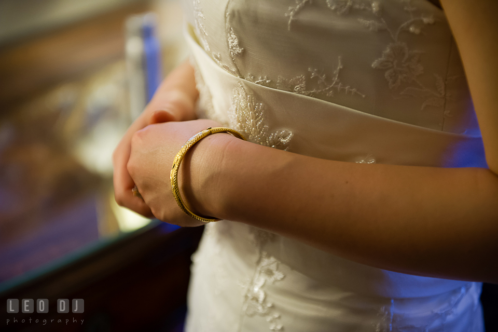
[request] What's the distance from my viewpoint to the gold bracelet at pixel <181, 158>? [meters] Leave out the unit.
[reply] 0.269
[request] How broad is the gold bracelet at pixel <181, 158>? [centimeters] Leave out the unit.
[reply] 5.6
